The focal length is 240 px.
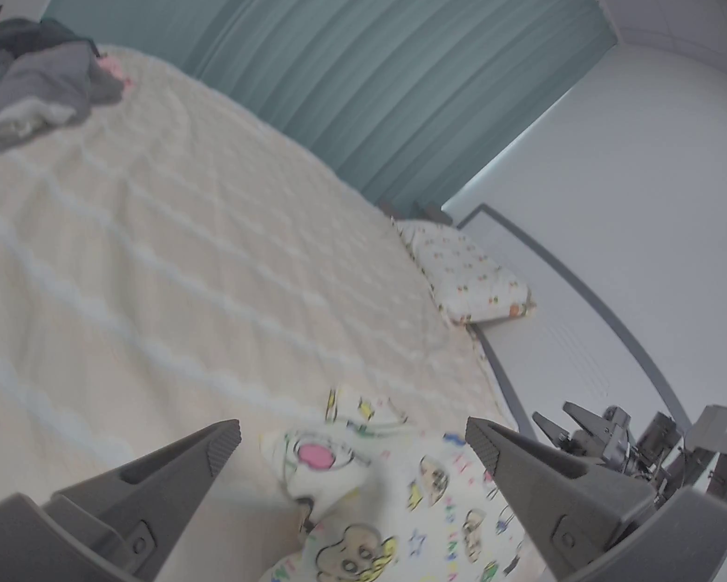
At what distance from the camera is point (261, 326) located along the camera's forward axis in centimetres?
22.6

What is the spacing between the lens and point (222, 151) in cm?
41.8

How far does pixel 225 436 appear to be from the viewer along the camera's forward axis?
7.6 cm

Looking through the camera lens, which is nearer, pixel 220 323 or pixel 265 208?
pixel 220 323

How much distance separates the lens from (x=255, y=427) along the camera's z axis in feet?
0.520

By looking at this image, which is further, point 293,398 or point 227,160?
point 227,160

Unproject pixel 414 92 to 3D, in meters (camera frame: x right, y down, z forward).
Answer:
(0.299, -1.123, 1.130)

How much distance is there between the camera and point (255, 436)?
15.3 cm

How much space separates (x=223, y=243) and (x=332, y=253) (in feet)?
0.756

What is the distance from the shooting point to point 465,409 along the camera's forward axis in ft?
1.385

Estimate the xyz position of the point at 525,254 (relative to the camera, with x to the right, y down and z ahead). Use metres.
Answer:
(0.709, -0.165, 0.944)

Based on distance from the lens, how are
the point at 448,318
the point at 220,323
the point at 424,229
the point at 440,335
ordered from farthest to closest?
the point at 424,229, the point at 448,318, the point at 440,335, the point at 220,323

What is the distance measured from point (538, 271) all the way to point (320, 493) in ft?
3.495

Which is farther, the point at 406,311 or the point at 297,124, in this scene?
the point at 297,124

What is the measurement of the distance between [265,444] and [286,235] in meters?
0.310

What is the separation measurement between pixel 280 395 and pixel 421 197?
1667 millimetres

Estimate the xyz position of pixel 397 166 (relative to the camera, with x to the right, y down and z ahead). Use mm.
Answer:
(216, -790, 1434)

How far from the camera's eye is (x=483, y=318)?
801mm

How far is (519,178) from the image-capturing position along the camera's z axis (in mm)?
1172

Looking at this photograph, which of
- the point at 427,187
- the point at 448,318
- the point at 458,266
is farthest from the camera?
the point at 427,187

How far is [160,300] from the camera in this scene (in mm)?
160

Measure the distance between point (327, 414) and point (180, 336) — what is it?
14.7cm

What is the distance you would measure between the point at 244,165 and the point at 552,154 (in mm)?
1531
